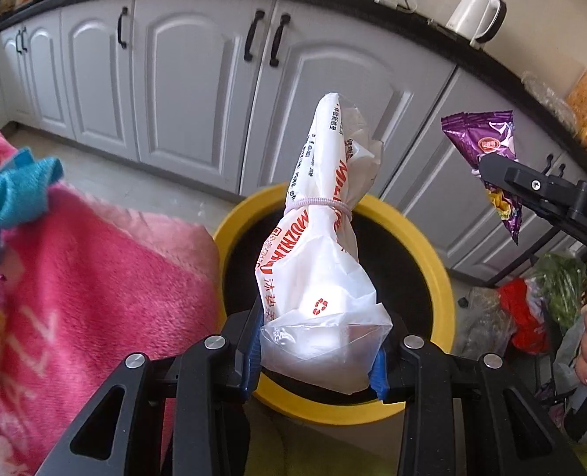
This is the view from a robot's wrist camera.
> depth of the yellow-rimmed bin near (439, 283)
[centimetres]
About 28.3 centimetres.
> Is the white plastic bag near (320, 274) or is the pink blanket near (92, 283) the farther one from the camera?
Farther: the pink blanket
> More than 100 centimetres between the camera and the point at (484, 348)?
Nope.
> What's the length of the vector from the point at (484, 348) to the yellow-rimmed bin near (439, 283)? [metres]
They're about 0.655 metres apart.
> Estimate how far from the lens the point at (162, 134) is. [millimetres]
Around 717 millimetres.
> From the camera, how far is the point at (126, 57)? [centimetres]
Maybe 52.0 centimetres.
